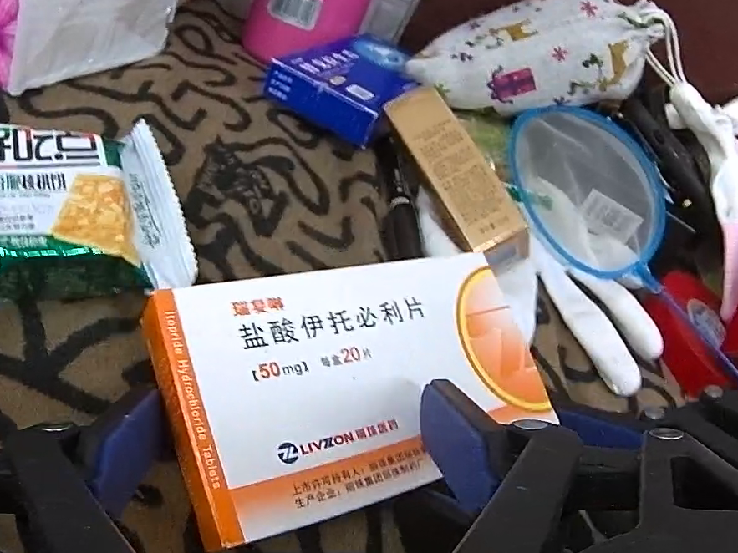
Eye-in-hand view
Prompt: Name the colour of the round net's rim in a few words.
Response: Blue

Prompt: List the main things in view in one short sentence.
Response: There is a medicine box, a snack packet, two smaller boxes, a small net, a drawstring pouch and a white glove-like item on a patterned cloth.

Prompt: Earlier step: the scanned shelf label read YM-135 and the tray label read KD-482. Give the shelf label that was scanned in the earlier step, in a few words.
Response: YM-135

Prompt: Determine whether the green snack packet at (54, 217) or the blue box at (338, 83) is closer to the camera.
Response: the green snack packet

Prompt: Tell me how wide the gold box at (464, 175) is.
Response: roughly 2.9 centimeters

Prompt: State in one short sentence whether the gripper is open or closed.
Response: The gripper is open, with its jaws apart.

